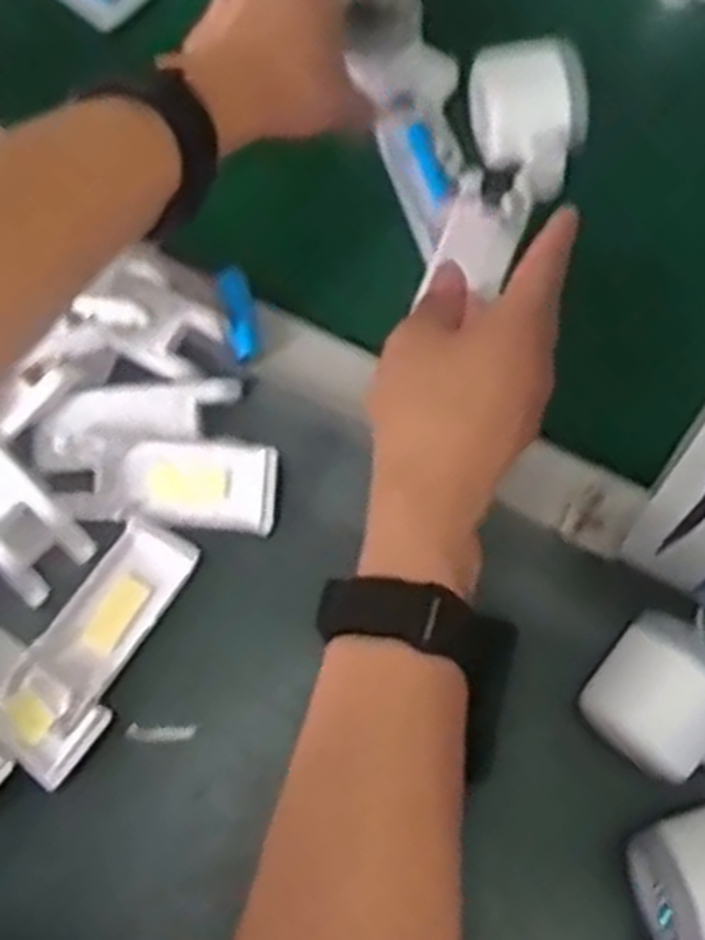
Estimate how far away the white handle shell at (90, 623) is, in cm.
52.3
